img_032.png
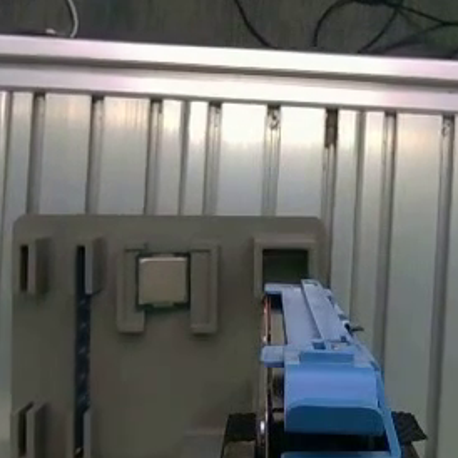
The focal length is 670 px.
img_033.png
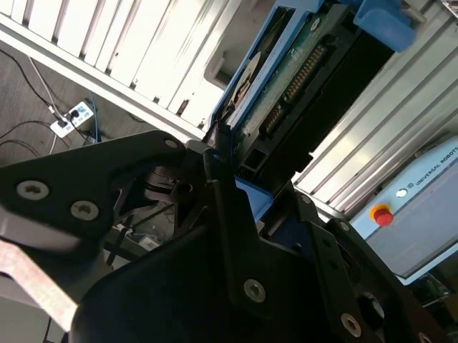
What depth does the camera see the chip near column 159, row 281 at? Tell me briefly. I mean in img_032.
About 43.1 cm from the camera.

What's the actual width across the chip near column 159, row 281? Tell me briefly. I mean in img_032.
About 3.2 cm.

